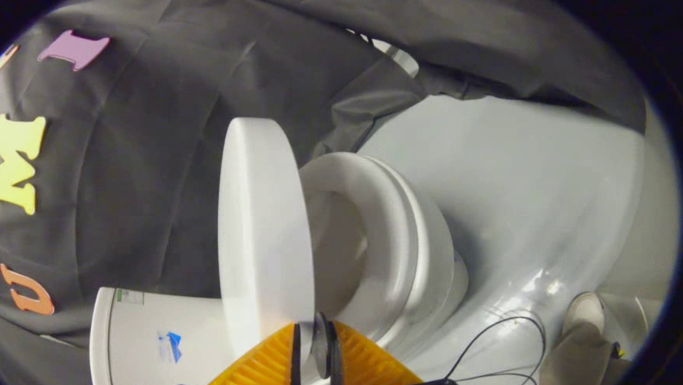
- How far away from the viewer does the white tank at (149,347) sit? Roughly is fine. Don't use digits.
- two hundred seventy millimetres
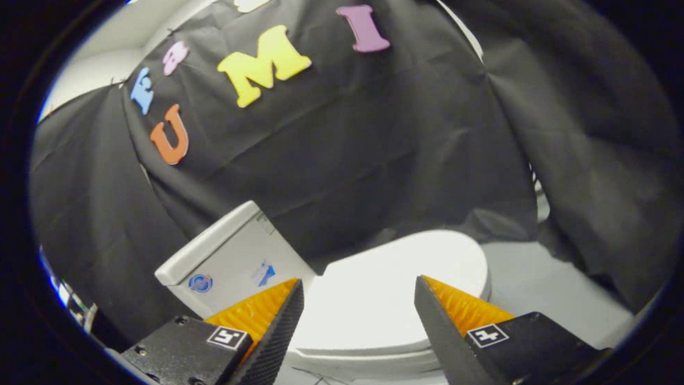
- How far away from the viewer does the single tank at (228,263) sit? Roughly is fine. Don't use digits.
- four hundred thirty-four millimetres
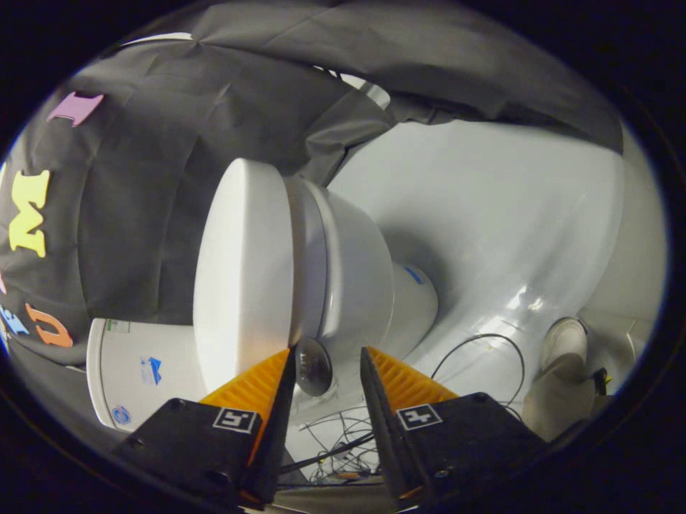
- How far away from the viewer does point (401,419) sit? Roughly is fine. Don't use digits.
- sixty-four millimetres
